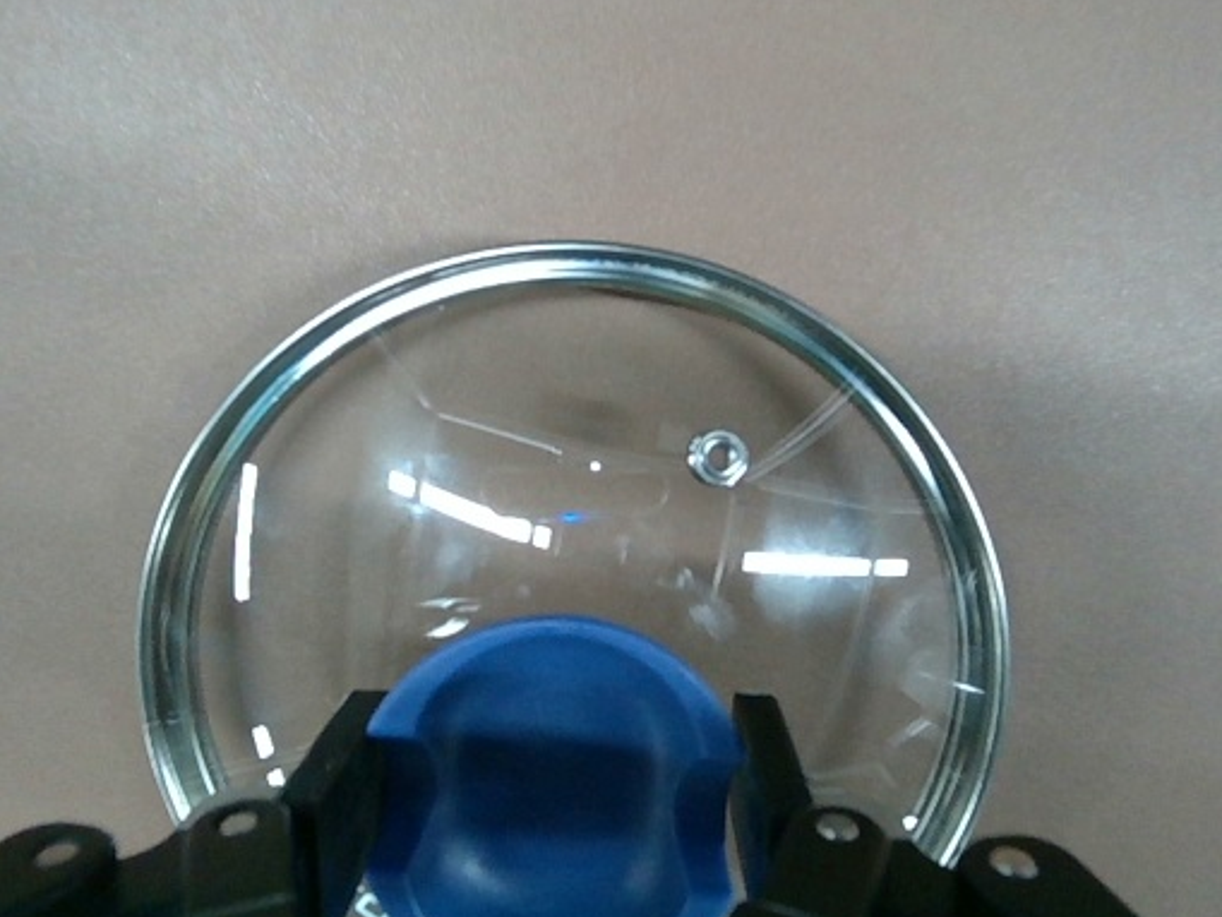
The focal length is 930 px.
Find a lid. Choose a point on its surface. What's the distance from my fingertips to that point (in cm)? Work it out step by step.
Where the fingertips would meet: pixel (561, 775), depth ≈ 16.4 cm
Lid: pixel (620, 435), depth ≈ 19.1 cm
Ahead = object depth − fingertip depth = 19.1 − 16.4 = 2.7 cm
Right of the fingertips ≈ 1.1 cm
Down from the fingertips ≈ -6.0 cm
Total distance = √(ahead² + right² + down²) = √(2.7² + 1.1² + (-6.0)²) = 6.7 cm
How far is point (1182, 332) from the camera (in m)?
0.206
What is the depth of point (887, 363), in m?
0.203
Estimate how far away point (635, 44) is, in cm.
19.0
